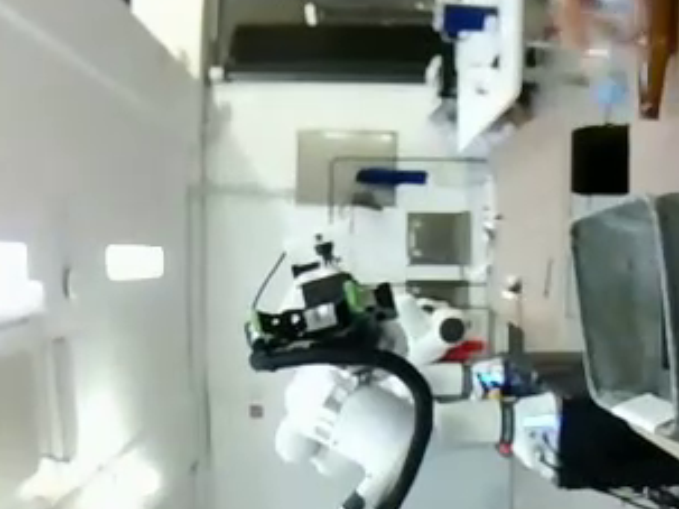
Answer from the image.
Which is further into the scene, the spot at (252,483) or the spot at (1,447)?
The spot at (252,483)

So is the spot at (426,128) further from the camera than 10 m, would you say? (yes/no)
No

Is the distance from the camera to the spot at (308,153) greater than the distance to the spot at (113,5)? (yes/no)
Yes

How far would I have to move to get from the spot at (426,128) to the spot at (308,153) in a straight line? Roughly is fine.
0.9 m

